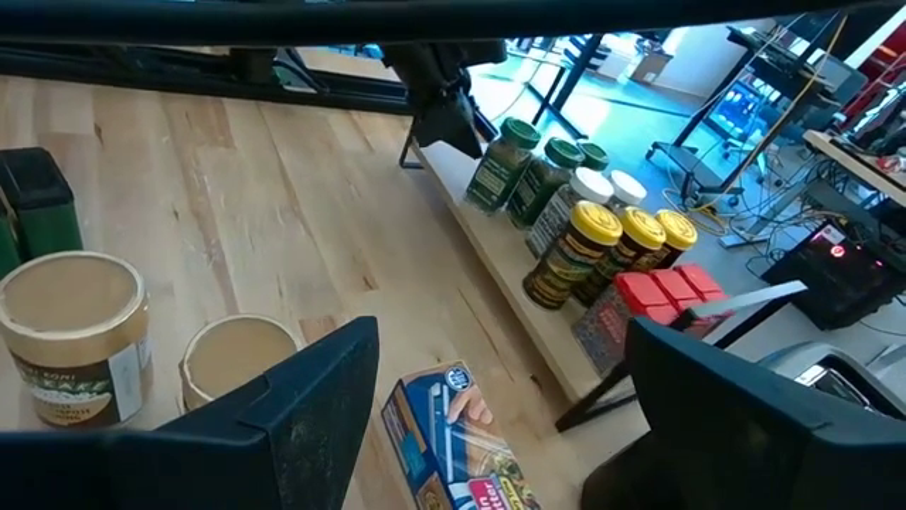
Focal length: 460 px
Where, left or right, would the tan-lidded jar at pixel x=244, y=342 be in a left-right mirrored copy of the picture?
A: right
B: left
A
After turning the image a quarter turn clockwise, would the green lid at pixel x=517, y=129 sit below or above the tan-lidded jar at pixel x=244, y=342?
A: above
B: below
B
